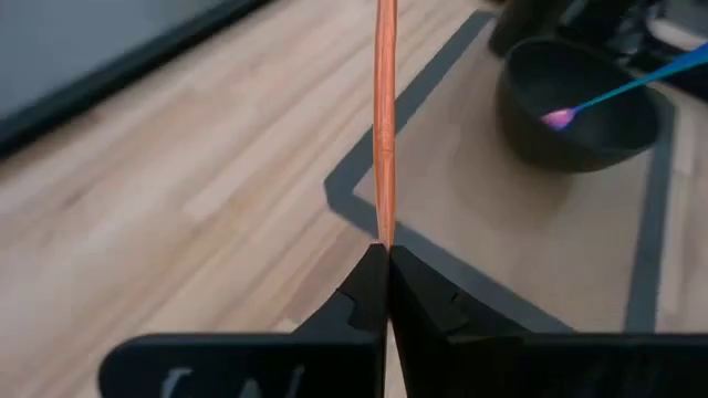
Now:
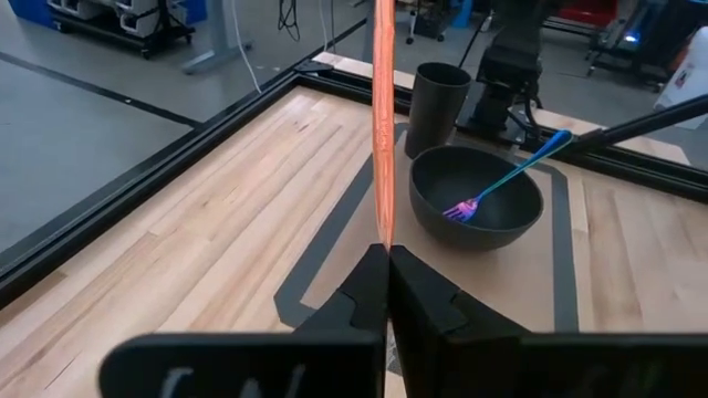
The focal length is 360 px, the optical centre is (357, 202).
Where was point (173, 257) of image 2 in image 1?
[217, 118]
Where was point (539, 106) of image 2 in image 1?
[661, 15]
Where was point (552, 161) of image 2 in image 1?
[665, 86]
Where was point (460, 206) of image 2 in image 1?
[553, 115]
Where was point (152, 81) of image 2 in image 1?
out of view
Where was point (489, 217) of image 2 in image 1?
[583, 134]
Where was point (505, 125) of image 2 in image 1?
[616, 31]
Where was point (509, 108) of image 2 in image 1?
[630, 9]
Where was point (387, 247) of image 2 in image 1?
on the gripper
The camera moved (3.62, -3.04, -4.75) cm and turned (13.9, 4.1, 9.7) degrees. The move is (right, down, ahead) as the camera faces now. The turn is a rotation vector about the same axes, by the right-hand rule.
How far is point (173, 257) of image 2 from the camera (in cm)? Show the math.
In image 1: (217, 118)
Lens distortion: small
Corrected for the turn = (217, 118) rotated by (-13.9, -4.1, -9.7) degrees = (184, 232)
Shift in y = 232 - 257 = -25 px
Pixels from centre = 232 - 202 = 30 px
Depth = (focal length * move down - pixels from centre * move ahead) / shift = (360 * (-3.04) - 30 * (-4.75)) / (-25) = (-1094.4 - (-142.5)) / (-25) = -951.9 / (-25) = 38.1 cm
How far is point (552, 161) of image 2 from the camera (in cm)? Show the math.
In image 1: (665, 86)
Lens distortion: small
Corrected for the turn = (665, 86) rotated by (-13.9, -4.1, -9.7) degrees = (593, 138)
Shift in x = 593 - 552 = 41 px
Pixels from centre = 593 - 357 = 236 px
Depth = (focal length * move right - pixels from centre * move ahead) / shift = (360 * 3.62 - 236 * (-4.75)) / 41 = (1303.2 - (-1121)) / 41 = 2424.2 / 41 = 59.1 cm
